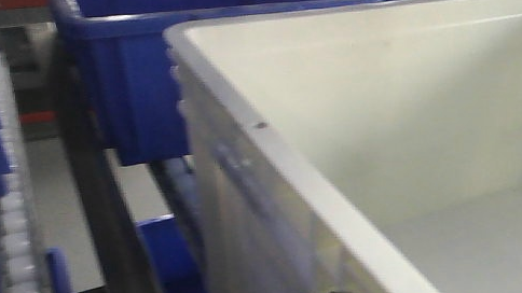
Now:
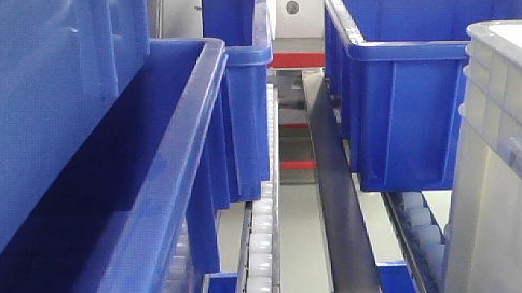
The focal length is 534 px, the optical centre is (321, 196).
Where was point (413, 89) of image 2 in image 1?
[146, 61]
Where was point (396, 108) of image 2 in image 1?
[134, 81]
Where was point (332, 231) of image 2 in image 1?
[94, 221]
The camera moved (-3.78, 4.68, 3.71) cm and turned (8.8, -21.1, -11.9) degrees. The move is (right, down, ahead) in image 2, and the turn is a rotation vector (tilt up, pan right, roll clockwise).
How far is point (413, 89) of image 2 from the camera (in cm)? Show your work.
Match in image 1: (146, 61)
Lens distortion: small
Corrected for the turn = (146, 61) rotated by (-8.8, 21.1, 11.9) degrees = (370, 139)
Shift in y = 139 - 89 = 50 px
Pixels from centre = 139 - 196 = -57 px
Depth = (focal length · move down - pixels from centre · move ahead) / shift = (534 · 4.68 - (-57) · 3.71) / 50 = (2499.12 - (-211.47)) / 50 = 2710.59 / 50 = 54.2 cm
